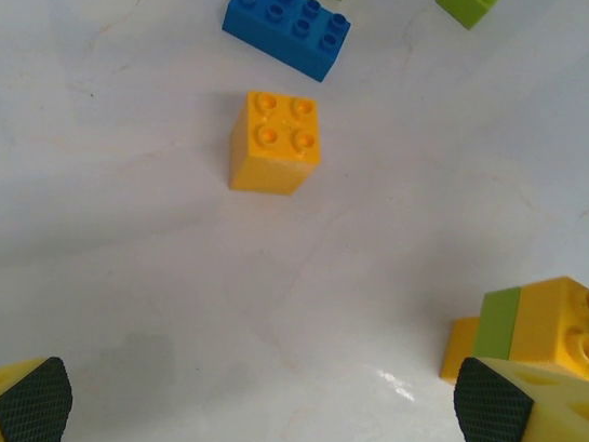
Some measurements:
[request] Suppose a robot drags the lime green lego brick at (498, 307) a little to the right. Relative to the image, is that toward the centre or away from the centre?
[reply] Away from the centre
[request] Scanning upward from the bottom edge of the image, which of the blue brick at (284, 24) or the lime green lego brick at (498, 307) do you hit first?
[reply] The lime green lego brick
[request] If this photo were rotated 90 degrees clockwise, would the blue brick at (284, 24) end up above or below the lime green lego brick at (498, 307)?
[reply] Above
